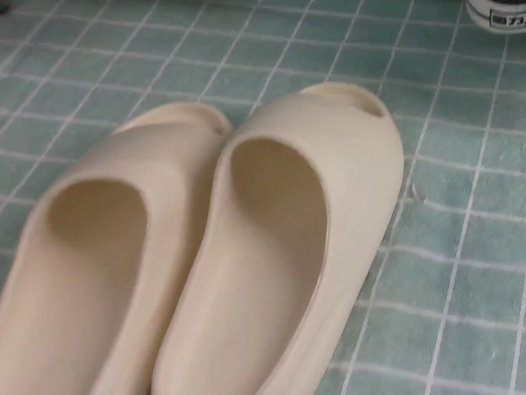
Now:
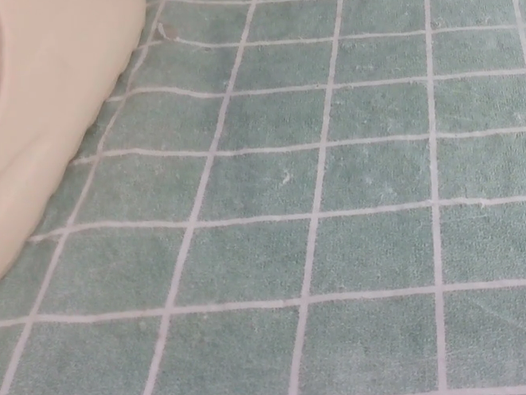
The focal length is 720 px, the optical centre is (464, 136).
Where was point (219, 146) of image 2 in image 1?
[449, 310]
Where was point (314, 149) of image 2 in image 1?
[514, 331]
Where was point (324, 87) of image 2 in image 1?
[524, 270]
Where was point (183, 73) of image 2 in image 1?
[426, 235]
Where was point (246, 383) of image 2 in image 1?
out of view
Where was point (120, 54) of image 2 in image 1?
[387, 216]
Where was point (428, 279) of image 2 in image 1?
out of view
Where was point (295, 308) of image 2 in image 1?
out of view
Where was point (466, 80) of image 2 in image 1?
out of view
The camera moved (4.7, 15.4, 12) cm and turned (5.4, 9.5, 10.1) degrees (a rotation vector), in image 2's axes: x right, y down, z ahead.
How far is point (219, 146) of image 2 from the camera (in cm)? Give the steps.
Same point in image 1: (449, 310)
Lens distortion: small
Without the rotation = (449, 310) rotated by (-5.4, -9.5, -10.1) degrees = (365, 397)
Parallax in y = 397 - 146 = 251 px
Pixels from centre = 397 - 136 = 261 px
Depth = (focal length * move down - pixels from centre * move ahead) / parallax = (720 * 15.4 - 261 * 12) / 251 = (11088 - 3132) / 251 = 7956 / 251 = 31.7 cm
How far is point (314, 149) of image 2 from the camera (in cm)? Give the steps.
Same point in image 1: (514, 331)
Lens distortion: small
Without the rotation = (514, 331) rotated by (-5.4, -9.5, -10.1) degrees = (435, 404)
Parallax in y = 404 - 149 = 255 px
Pixels from centre = 404 - 136 = 268 px
Depth = (focal length * move down - pixels from centre * move ahead) / parallax = (720 * 15.4 - 268 * 12) / 255 = (11088 - 3216) / 255 = 7872 / 255 = 30.9 cm
